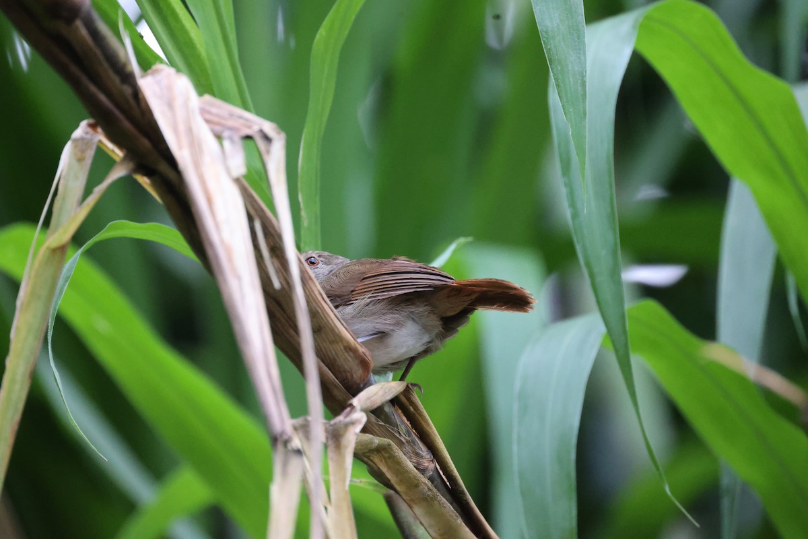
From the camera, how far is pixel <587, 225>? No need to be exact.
60 centimeters
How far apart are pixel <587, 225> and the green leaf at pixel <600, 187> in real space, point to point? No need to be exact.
3 centimeters
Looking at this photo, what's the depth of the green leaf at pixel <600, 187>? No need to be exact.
61 centimeters
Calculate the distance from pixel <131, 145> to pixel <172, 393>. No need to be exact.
42 centimeters
